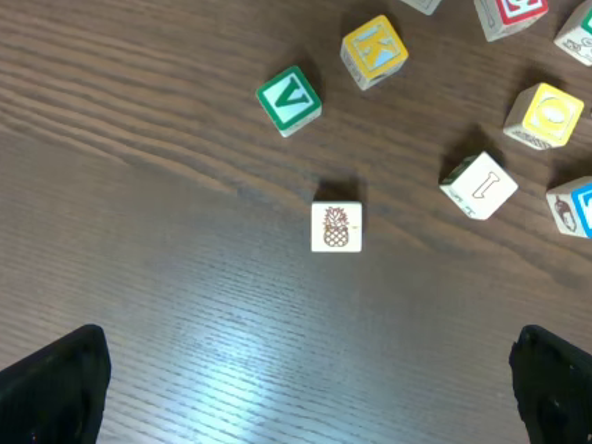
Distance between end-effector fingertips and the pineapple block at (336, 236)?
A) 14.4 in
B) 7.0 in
B

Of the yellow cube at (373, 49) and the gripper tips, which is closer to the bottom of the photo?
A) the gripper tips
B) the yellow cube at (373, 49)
A

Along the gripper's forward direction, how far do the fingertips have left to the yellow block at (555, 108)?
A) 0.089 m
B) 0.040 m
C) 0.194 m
C

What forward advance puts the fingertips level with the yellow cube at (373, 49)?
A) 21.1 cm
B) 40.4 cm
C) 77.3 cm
A

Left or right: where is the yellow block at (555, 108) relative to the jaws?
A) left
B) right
B

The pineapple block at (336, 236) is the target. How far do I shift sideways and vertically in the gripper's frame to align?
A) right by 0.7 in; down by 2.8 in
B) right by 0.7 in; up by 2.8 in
A

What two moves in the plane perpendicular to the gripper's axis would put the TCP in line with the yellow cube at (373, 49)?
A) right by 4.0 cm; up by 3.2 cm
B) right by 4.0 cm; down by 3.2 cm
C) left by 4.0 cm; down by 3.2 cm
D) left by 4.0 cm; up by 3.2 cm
A

